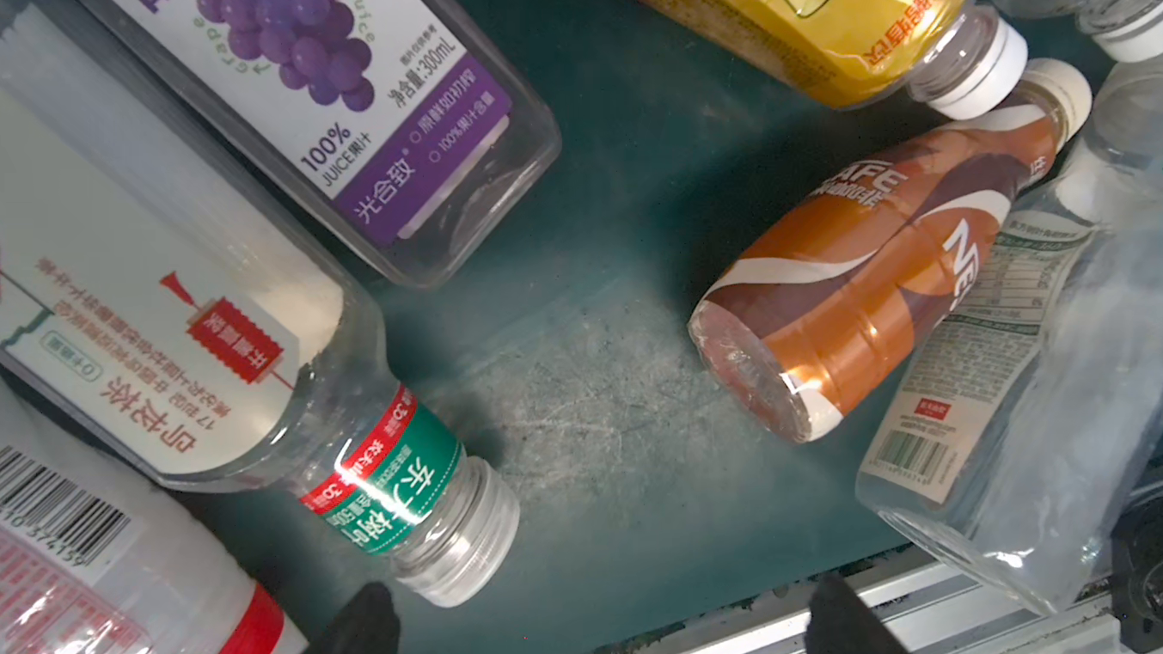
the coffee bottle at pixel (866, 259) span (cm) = 17.2
